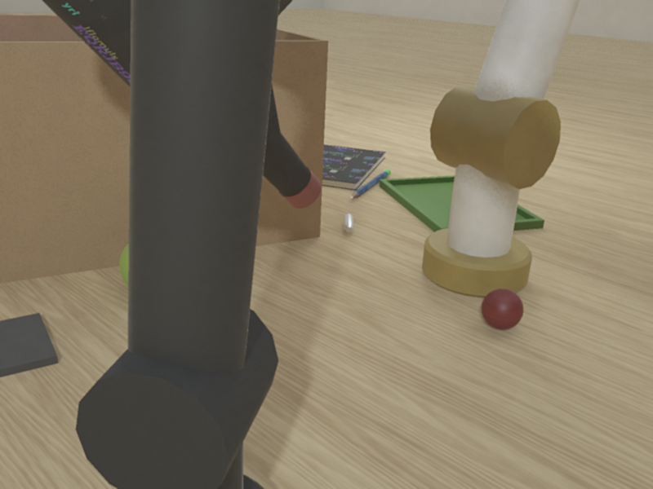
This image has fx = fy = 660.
(1) how far away is the plug at (348, 222) from the camera in this shot
Solution: Depth: 0.779 m.
(2) The pencil at (370, 183) vs the ball at (502, 309), which is nearer the lens?
Solution: The ball is the nearer one.
(3) Under 0.4 m from the camera, the point at (535, 144)?
Solution: no
(4) Which has the larger depth value, the point at (107, 217) or the point at (75, 404)?
Solution: Probably the point at (107, 217).
(5) Work out which of the point at (189, 323) and the point at (276, 116) is closer to the camera.
Solution: The point at (189, 323).
(6) At what distance from the camera does the point at (12, 253) appear?
Solution: Maybe 0.617 m.
